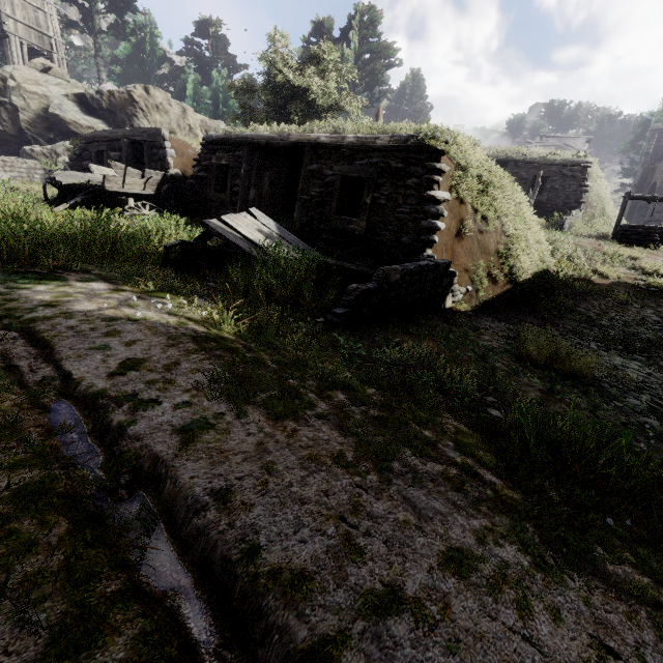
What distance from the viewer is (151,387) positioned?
2471 millimetres

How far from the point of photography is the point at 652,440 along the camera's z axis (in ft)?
10.0

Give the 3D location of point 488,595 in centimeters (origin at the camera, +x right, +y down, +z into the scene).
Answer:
(71, 119, 150)

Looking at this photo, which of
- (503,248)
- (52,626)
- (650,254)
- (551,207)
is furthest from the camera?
(551,207)

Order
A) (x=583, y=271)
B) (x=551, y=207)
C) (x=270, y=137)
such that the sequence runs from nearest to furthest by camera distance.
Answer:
(x=270, y=137) < (x=583, y=271) < (x=551, y=207)

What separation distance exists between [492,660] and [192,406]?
2.07 m

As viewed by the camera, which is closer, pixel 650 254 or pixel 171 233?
pixel 171 233

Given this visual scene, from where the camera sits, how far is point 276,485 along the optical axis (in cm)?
186

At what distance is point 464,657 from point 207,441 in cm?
162

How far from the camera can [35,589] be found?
49.4 inches

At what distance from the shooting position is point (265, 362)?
3082 mm

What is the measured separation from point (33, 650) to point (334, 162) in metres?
8.34

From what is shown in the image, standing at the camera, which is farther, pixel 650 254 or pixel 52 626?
pixel 650 254

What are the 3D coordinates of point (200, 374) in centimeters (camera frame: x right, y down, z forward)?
(-107, 35, 272)

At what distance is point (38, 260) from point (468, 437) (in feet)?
17.5

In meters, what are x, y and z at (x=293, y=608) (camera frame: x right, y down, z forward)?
(-0.15, 1.13, 1.35)

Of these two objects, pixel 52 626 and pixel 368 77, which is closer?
pixel 52 626

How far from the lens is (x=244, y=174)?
9867 millimetres

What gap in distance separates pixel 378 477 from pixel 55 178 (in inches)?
442

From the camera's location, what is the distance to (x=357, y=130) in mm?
8117

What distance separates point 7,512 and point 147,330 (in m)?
1.97

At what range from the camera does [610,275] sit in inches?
381

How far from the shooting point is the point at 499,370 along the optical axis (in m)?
4.04
